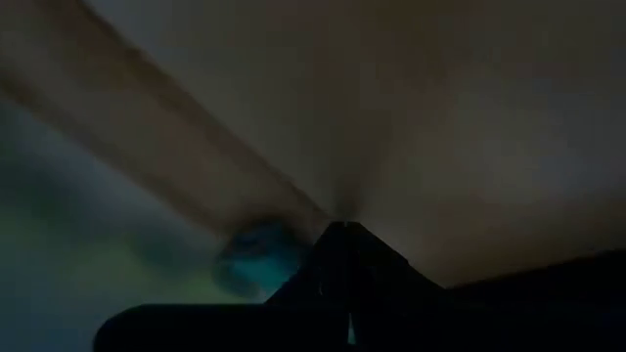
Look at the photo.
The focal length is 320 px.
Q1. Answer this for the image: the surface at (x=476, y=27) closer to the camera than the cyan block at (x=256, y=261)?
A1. yes

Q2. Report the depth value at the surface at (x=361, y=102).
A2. 75 mm

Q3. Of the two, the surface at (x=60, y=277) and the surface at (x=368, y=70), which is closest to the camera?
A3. the surface at (x=368, y=70)

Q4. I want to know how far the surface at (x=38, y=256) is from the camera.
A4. 145 mm

